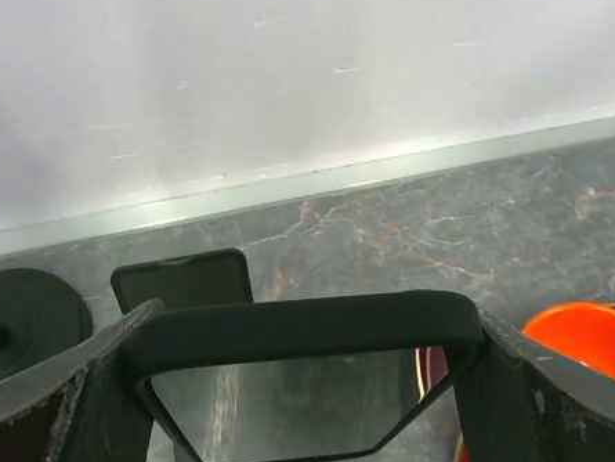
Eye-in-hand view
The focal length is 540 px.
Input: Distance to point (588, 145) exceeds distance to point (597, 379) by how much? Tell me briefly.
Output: Something like 39.2 cm.
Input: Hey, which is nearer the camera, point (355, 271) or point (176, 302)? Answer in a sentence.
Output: The nearer one is point (176, 302).
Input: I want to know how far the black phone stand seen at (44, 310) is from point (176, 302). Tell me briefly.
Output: 16.4 cm or so.
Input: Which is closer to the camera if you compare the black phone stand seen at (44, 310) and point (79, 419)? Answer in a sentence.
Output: I'd say point (79, 419).
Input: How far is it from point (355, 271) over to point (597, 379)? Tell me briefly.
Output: Just about 33.2 cm.
